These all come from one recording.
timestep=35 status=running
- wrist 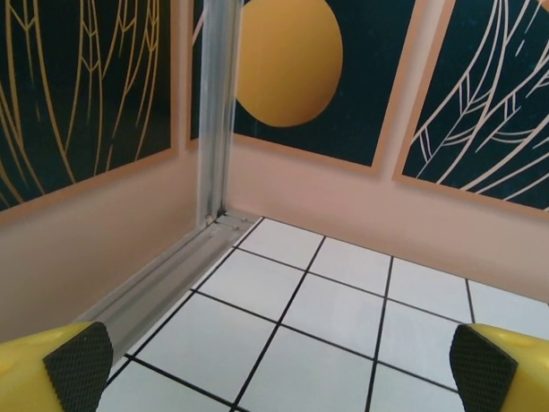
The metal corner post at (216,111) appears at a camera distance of 51.7 cm.
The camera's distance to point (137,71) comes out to 38.3 cm.
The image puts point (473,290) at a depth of 45.5 cm.
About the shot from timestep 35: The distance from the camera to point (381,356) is 34.2 cm.
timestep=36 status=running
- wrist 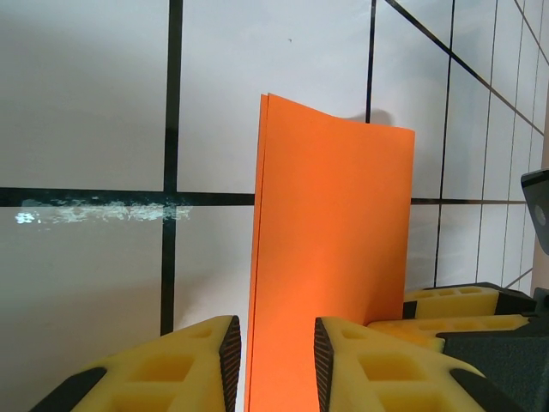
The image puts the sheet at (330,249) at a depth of 14.2 cm.
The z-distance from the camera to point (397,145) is 16.1 cm.
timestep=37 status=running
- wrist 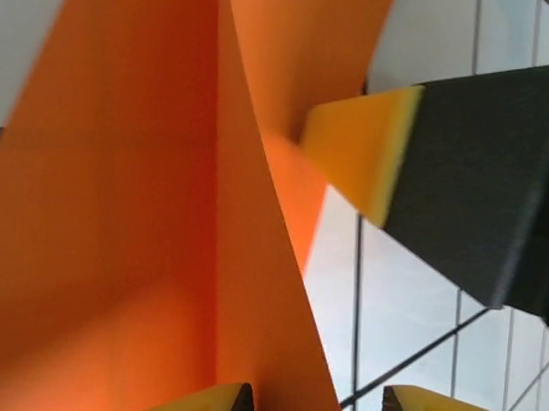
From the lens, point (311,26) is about 15.5 cm away.
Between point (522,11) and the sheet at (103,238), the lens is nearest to the sheet at (103,238).
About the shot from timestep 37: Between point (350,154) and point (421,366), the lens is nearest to point (350,154).
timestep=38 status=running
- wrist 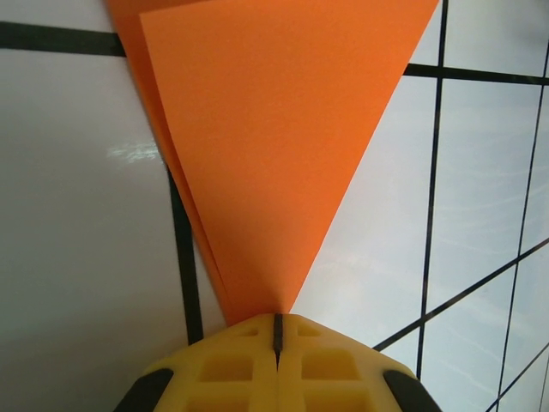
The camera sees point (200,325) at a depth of 8.2 cm.
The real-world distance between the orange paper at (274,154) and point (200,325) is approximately 4.5 cm.
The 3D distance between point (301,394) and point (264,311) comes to 3.5 cm.
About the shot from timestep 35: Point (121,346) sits 31.5 cm from the camera.
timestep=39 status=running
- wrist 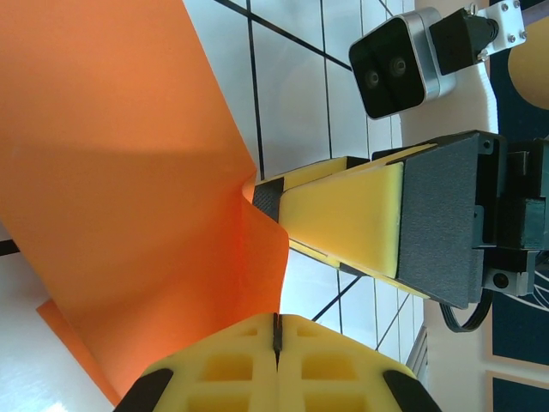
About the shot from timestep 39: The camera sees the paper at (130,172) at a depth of 12.2 cm.
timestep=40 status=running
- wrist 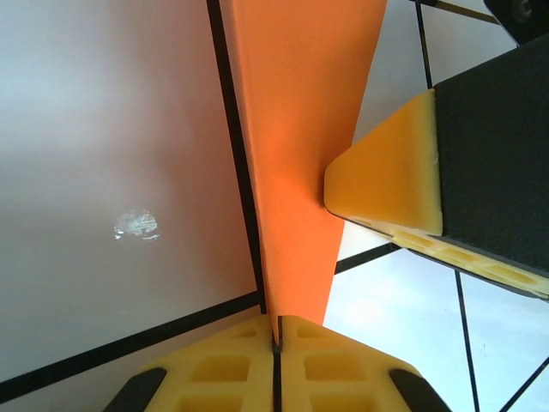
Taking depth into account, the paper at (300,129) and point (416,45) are 8.0 cm apart.
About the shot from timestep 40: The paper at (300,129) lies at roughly 10.7 cm from the camera.
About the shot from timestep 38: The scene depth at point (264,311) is 9.2 cm.
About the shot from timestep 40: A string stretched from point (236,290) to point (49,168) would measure 5.3 cm.
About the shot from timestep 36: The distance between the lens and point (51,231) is 7.5 cm.
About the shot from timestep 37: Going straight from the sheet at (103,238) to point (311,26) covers 9.1 cm.
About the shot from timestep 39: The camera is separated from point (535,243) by 12.2 cm.
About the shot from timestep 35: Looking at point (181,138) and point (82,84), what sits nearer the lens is point (82,84).
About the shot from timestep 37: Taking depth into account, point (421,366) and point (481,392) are 10.1 cm apart.
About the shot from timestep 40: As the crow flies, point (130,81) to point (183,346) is 6.6 cm.
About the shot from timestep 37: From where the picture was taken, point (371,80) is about 18.0 cm away.
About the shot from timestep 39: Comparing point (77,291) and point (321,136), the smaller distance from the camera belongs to point (77,291).
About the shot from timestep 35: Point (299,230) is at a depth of 54.0 cm.
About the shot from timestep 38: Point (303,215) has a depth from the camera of 9.4 cm.
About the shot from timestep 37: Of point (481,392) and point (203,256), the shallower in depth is point (203,256).
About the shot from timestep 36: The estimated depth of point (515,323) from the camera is 12.9 cm.
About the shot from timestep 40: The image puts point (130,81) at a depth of 8.1 cm.
